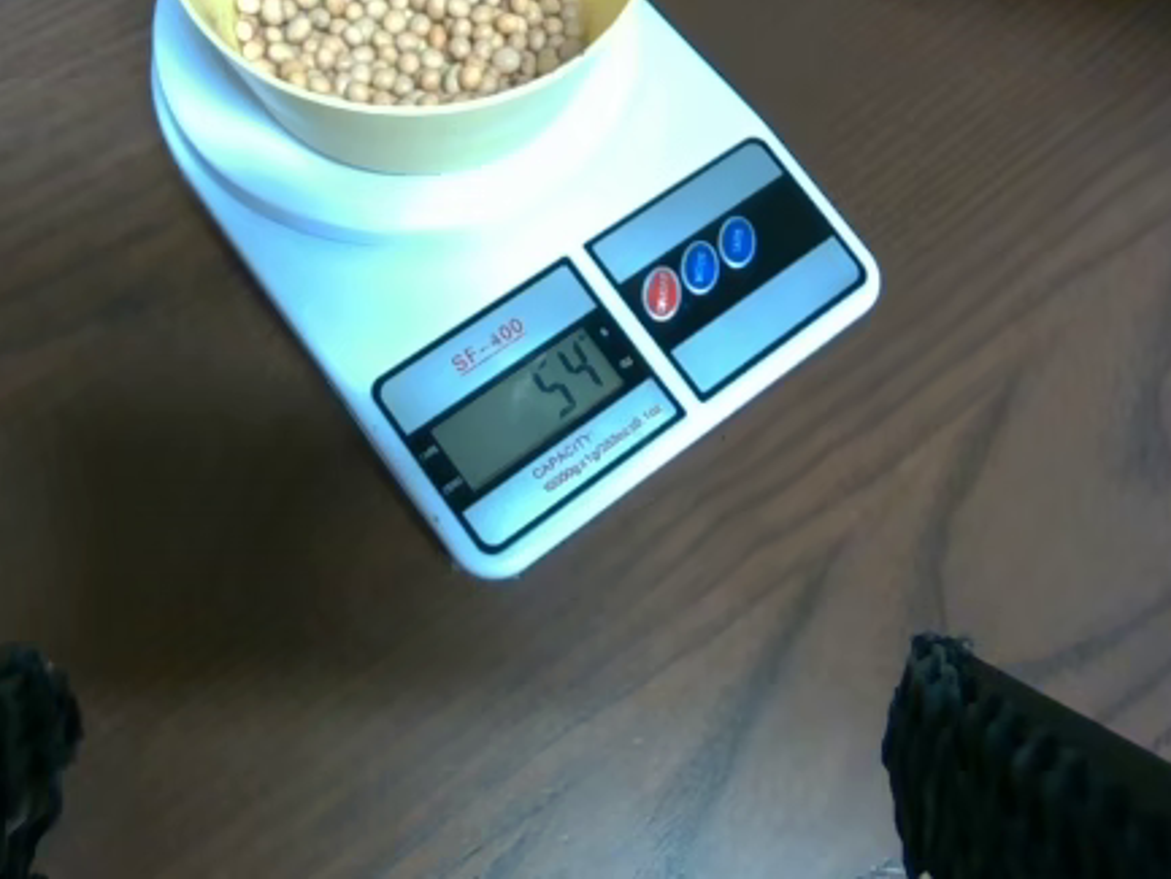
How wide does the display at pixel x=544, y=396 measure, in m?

~0.020 m.

